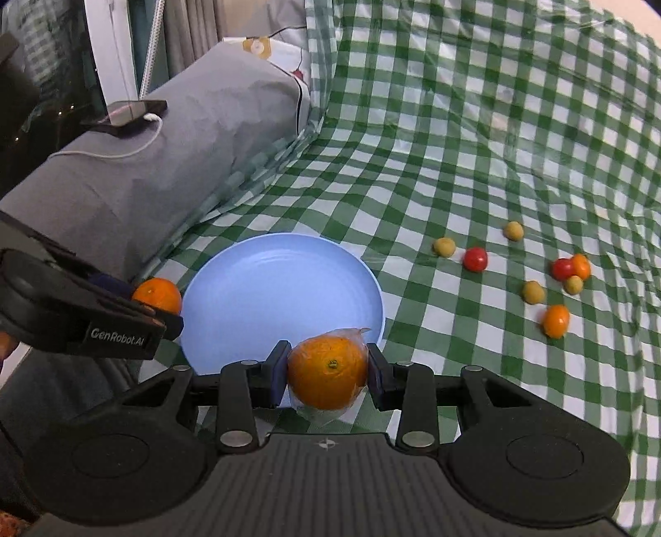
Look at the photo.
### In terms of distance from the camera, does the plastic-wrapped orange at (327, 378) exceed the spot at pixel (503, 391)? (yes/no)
Yes.

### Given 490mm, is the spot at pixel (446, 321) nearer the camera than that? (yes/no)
Yes.

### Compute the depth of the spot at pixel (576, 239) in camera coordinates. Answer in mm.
382mm.

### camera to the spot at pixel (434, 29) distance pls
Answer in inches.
16.7in.

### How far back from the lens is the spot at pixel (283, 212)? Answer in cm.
39.7cm.

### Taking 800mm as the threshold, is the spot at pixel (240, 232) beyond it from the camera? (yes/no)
No.

